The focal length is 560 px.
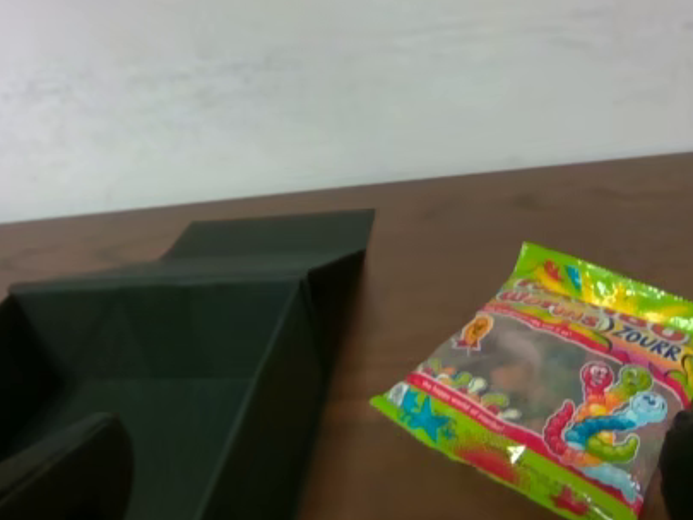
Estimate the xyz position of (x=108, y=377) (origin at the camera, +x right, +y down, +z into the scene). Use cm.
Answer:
(-16.1, 8.0, 39.2)

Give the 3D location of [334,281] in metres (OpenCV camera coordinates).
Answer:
(-0.009, 0.017, 0.455)

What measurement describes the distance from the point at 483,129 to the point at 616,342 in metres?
0.33

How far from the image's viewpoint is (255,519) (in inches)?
9.57

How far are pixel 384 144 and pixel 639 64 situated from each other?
26.7cm

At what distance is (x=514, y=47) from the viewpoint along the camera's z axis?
0.53 metres

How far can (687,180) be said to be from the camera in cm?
50.4

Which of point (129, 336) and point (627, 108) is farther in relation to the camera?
point (627, 108)

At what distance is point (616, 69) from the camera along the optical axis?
527mm

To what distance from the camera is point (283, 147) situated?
24.09 inches

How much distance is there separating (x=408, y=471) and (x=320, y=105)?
0.41 metres

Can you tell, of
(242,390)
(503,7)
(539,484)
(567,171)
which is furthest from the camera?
(567,171)

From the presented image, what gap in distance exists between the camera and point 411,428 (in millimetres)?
297

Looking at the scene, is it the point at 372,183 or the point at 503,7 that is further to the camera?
the point at 372,183

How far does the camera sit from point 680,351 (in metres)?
0.30

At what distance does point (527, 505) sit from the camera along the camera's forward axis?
258 mm

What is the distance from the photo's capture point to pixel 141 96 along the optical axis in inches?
23.74

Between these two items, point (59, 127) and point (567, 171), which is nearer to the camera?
point (567, 171)

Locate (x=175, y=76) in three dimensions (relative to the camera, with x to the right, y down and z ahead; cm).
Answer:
(-17.6, -19.1, 58.6)

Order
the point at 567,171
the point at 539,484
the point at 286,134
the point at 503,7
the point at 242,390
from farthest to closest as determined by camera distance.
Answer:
the point at 286,134, the point at 567,171, the point at 503,7, the point at 242,390, the point at 539,484

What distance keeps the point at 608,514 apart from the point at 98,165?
2.015 ft

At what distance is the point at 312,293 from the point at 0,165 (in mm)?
513

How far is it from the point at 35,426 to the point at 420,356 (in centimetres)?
25.0
